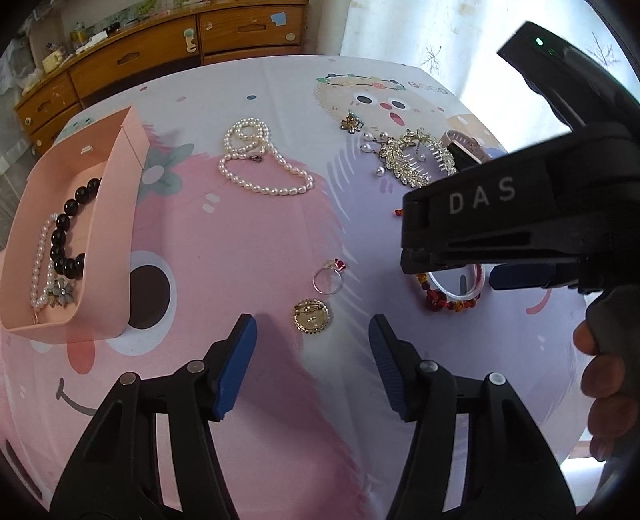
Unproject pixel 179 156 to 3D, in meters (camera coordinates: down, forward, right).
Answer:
(-0.082, 0.179, -0.116)

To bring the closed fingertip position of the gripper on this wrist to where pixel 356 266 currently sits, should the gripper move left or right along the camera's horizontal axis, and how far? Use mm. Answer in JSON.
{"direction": "right", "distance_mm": 27}

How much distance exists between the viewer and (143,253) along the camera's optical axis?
0.452 ft

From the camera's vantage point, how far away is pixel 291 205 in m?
0.166

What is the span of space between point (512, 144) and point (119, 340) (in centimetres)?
47.9

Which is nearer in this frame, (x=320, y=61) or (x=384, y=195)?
(x=384, y=195)

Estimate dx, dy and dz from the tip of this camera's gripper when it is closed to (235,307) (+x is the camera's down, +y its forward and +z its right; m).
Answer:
(-0.003, 0.001, -0.044)

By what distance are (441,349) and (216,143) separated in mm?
234

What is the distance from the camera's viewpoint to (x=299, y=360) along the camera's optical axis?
123mm

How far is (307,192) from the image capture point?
0.172 metres

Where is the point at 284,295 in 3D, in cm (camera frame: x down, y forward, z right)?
(2.5, 13.8, -1.7)

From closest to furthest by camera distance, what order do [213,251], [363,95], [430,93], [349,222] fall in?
[213,251]
[349,222]
[363,95]
[430,93]

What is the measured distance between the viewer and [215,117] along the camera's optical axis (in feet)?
0.679

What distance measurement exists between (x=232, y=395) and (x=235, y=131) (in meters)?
0.205

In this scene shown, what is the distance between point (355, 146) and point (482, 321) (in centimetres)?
17.7

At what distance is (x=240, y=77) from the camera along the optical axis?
251 mm

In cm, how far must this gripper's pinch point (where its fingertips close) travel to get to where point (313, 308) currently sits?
0.5

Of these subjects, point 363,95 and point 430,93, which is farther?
point 430,93

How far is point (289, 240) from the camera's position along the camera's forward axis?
154 millimetres

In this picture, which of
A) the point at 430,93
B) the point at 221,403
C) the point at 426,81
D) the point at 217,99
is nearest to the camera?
the point at 221,403

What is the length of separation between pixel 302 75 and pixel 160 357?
0.339 metres

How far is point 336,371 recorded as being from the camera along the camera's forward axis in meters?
0.121

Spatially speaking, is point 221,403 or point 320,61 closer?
point 221,403

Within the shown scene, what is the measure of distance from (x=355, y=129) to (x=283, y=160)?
0.279ft

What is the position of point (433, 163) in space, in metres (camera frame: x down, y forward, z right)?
(-0.082, 0.201, 0.112)

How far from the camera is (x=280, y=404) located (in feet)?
0.362

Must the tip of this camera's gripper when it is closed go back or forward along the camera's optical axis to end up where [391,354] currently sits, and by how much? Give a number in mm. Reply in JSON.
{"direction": "back", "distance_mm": 45}
